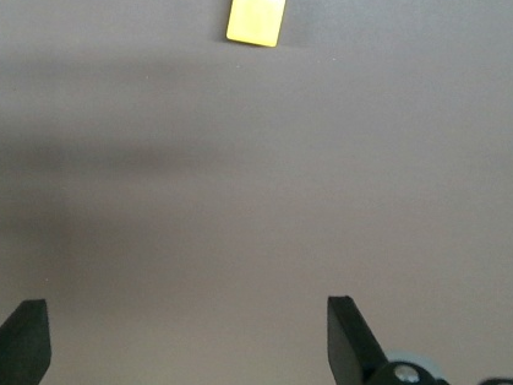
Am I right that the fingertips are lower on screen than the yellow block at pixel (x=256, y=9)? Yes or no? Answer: Yes
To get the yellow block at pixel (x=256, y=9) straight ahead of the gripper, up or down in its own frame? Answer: Up
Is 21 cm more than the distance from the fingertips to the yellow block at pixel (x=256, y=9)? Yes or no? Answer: No
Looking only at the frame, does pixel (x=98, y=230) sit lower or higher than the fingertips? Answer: Higher
